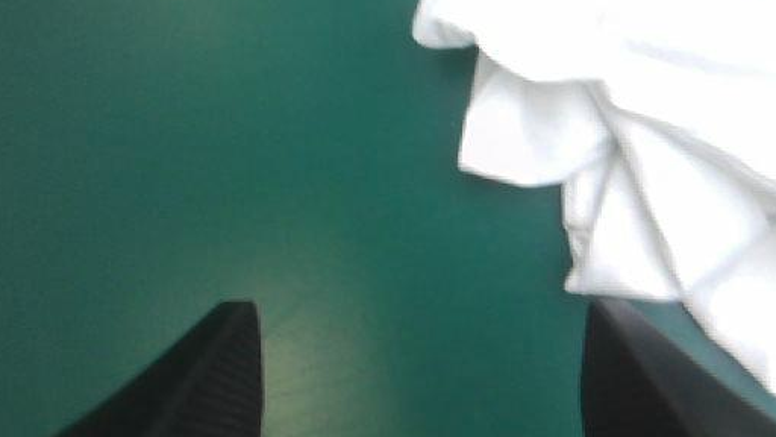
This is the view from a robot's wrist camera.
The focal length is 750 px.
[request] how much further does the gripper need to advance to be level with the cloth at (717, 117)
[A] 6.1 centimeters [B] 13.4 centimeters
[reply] [B]
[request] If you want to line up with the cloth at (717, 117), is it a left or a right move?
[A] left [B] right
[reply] [B]
